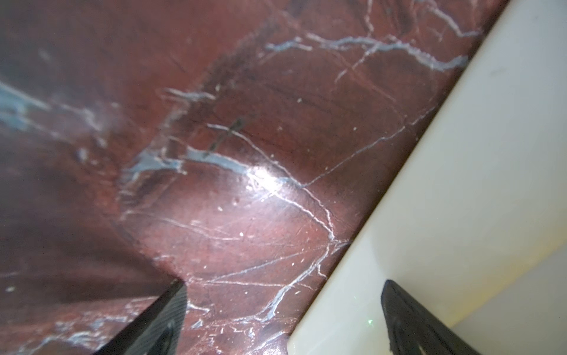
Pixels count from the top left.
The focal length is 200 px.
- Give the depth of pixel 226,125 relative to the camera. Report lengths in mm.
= 62
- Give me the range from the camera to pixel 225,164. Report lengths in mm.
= 69
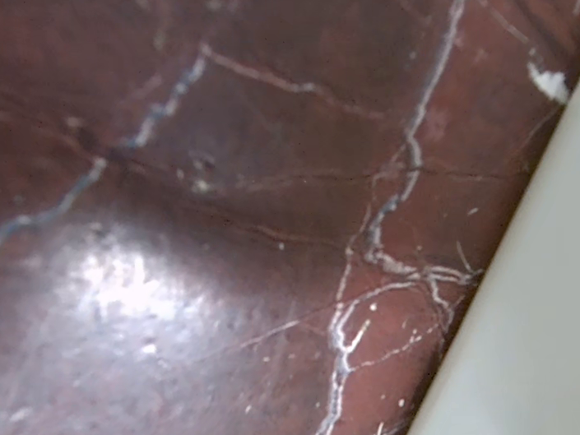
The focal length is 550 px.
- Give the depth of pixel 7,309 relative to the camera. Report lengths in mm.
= 67
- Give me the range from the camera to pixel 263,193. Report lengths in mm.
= 80
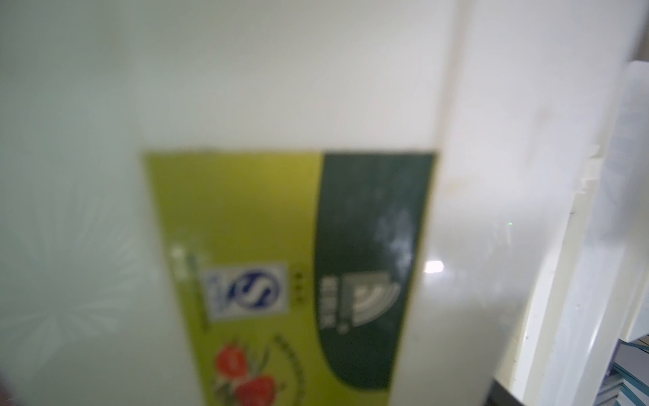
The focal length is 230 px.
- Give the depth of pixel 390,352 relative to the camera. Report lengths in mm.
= 63
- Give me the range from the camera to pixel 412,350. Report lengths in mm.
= 63
